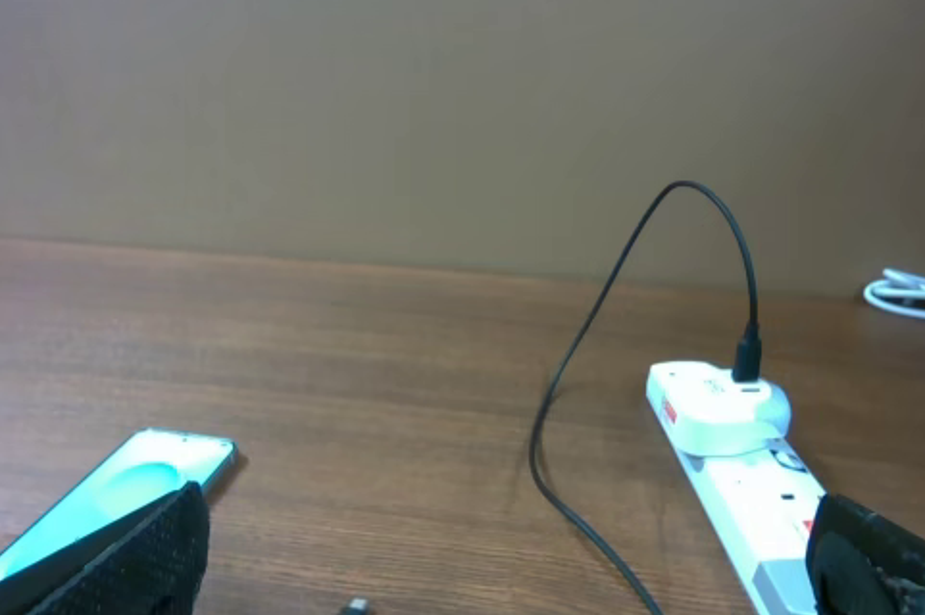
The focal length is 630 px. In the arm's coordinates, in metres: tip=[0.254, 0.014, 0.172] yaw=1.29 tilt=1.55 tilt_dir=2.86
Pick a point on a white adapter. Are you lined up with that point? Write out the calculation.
White adapter: at (722, 418)
Spot straight below the gripper: below the picture
Error right in the picture ≈ 0.127 m
Error up in the picture ≈ 0.220 m
Picture right, in the arm's axes = (cos(yaw), sin(yaw)) = (cos(1.29), sin(1.29)) = (0.277, 0.961)
Picture up, in the arm's axes = (-sin(yaw), cos(yaw)) = (-0.961, 0.277)
Move = error right × picture right + error up × picture up = 0.127 × (0.277, 0.961) + 0.220 × (-0.961, 0.277) = (-0.176, 0.183) m
New position = tip + move = (0.254, 0.014) + (-0.176, 0.183) = (0.078, 0.197) m
Distance to move = √((-0.176)² + 0.183²) = 0.254 m
Lined up (within 0.02 m)? 0.254 ≥ 0.02, so no
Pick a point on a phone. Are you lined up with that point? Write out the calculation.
Phone: at (166, 458)
Spot straight below the gripper: below the picture
Error right in the picture ≈ -0.193 m
Error up in the picture ≈ 0.213 m
Picture right, in the arm's axes = (cos(yaw), sin(yaw)) = (cos(1.29), sin(1.29)) = (0.277, 0.961)
Picture up, in the arm's axes = (-sin(yaw), cos(yaw)) = (-0.961, 0.277)
Move = error right × picture right + error up × picture up = -0.193 × (0.277, 0.961) + 0.213 × (-0.961, 0.277) = (-0.258, -0.126) m
New position = tip + move = (0.254, 0.014) + (-0.258, -0.126) = (-0.004, -0.112) m
Distance to move = √((-0.258)² + (-0.126)²) = 0.287 m
Lined up (within 0.02 m)? 0.287 ≥ 0.02, so no
